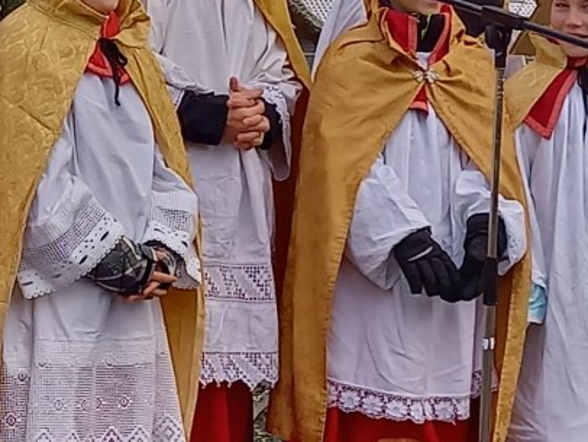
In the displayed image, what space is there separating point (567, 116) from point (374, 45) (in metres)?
0.63

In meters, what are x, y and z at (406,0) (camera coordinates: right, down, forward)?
(0.34, -0.66, 4.82)

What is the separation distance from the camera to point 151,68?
4.37m

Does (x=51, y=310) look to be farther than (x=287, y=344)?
No

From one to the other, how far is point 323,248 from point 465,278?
17.1 inches

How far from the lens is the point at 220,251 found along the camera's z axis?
15.6 feet

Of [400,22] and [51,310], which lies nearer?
[51,310]

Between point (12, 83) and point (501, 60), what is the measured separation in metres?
1.25

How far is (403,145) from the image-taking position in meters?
4.77

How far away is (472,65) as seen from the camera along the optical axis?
4.91 m

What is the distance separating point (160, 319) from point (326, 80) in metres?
1.00

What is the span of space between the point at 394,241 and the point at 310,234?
30 cm

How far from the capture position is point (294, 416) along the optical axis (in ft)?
15.8

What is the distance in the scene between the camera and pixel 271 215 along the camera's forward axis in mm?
4915

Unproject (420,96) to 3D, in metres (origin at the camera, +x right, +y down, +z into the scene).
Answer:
(0.38, -0.37, 4.79)

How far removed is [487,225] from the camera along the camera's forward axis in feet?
15.1

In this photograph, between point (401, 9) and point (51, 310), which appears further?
point (401, 9)

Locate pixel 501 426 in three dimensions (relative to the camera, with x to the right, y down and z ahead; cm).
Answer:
(61, 60, 477)

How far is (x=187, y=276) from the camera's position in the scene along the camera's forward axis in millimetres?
4286

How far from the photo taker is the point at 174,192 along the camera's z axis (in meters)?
4.31

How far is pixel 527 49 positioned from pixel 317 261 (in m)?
1.82
